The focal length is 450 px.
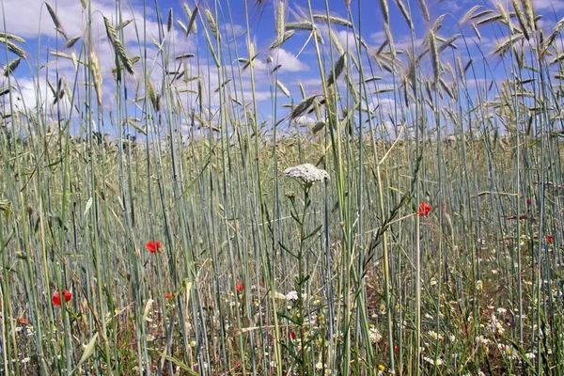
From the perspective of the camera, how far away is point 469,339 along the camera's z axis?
131 cm

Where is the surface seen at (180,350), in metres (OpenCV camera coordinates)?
(-0.41, 0.65, 1.80)

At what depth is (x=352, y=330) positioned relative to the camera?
1.48 metres

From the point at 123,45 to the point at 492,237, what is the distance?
2.27 m

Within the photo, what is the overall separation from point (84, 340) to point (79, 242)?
2.61 ft

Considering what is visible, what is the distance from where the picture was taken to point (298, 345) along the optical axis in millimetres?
1531

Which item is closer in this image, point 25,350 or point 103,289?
point 103,289

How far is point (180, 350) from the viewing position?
5.90 ft

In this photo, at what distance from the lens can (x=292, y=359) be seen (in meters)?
1.31

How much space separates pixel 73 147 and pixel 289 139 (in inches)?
82.0

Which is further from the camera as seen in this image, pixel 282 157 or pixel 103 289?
pixel 282 157

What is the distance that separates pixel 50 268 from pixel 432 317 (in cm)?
139

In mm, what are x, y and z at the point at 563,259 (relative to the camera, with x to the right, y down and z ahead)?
(1184, 303, 1900)

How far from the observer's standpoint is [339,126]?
0.96 metres

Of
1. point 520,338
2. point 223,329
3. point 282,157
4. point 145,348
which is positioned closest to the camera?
point 145,348

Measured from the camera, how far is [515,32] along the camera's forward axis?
1.66 m

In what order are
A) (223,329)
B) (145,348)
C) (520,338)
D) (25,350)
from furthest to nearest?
1. (25,350)
2. (520,338)
3. (223,329)
4. (145,348)

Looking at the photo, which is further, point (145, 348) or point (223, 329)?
point (223, 329)

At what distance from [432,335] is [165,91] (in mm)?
1267

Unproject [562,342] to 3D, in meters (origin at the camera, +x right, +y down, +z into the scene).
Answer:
(0.85, 0.47, 1.37)

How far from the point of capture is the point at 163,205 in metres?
1.00

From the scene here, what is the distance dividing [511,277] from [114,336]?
147cm

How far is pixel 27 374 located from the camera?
5.51 ft
